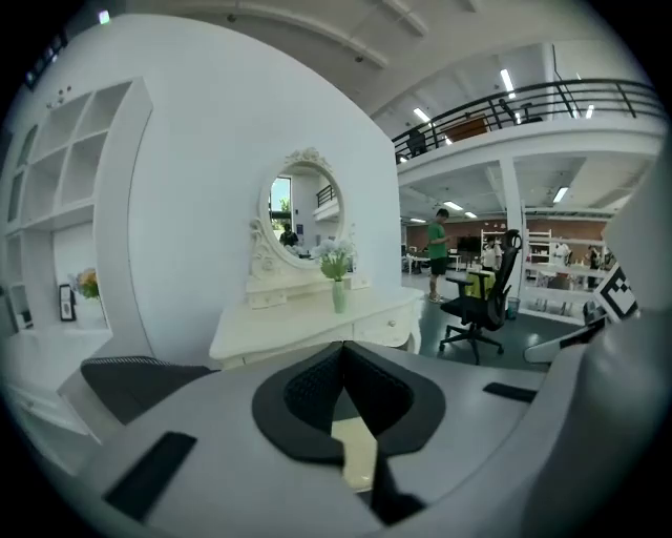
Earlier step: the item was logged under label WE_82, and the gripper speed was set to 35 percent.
(1) What's the as-the-crow-flies distance from the spot at pixel (x=372, y=208) to the dressing table located at (x=314, y=326)? [inches] Round it. Format: JSON
Solution: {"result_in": 37}
(2) What's the distance from my viewpoint to the spot at pixel (x=373, y=228)? [inches] Round it. Format: JSON
Solution: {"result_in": 45}
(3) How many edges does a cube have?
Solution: Twelve edges
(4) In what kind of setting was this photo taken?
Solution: A large indoor workspace with an upper level
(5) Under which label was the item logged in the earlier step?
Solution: The item was logged under label WE_82.
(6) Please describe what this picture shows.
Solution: A fisheye view from a gripper shows a white dressing table with an ornate oval mirror and a vase of flowers, with shelving on the left and a person standing near an office chair in the background.
